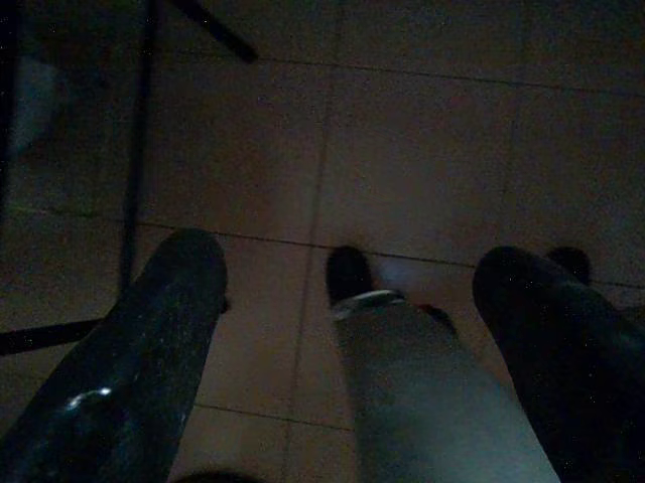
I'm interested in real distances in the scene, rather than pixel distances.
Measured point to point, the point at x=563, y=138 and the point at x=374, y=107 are 0.29 meters apart.
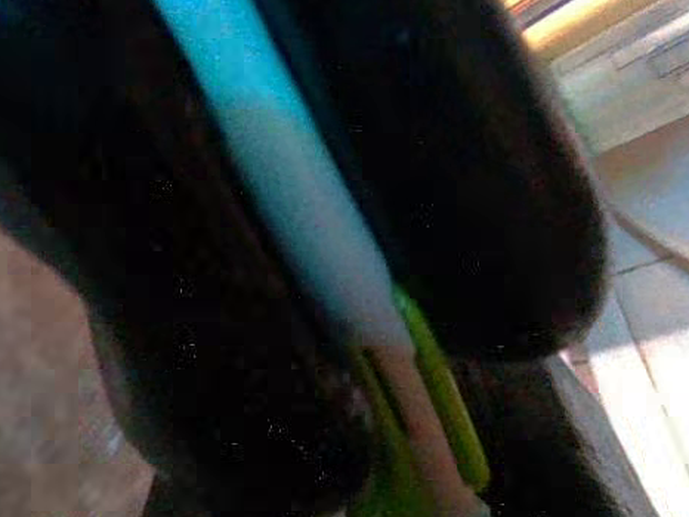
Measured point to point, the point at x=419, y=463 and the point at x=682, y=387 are 0.45 meters apart.
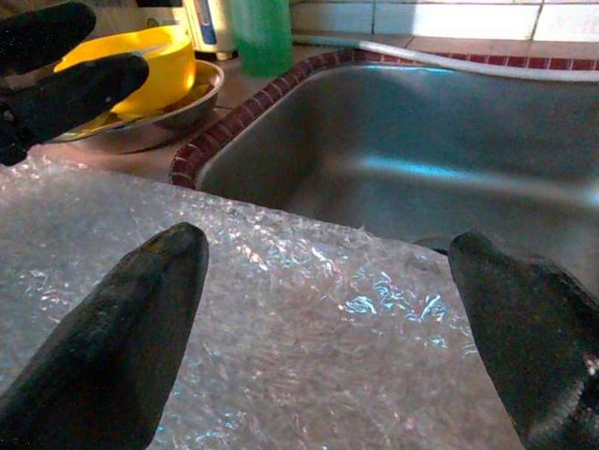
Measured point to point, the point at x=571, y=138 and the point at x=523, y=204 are 0.08 meters apart.
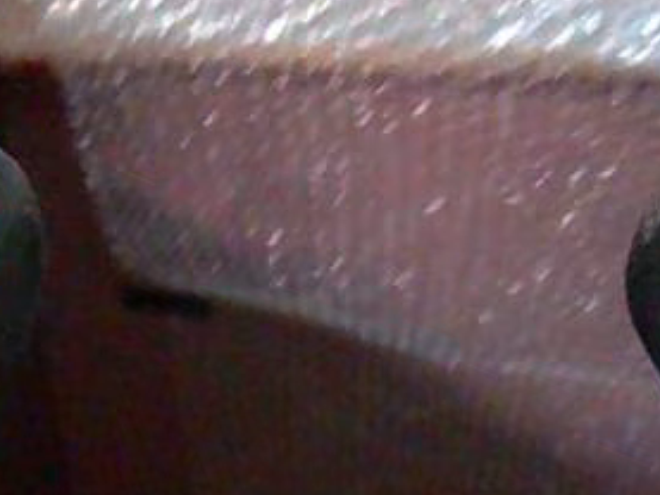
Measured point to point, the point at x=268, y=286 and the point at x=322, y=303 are 0.02 meters apart.
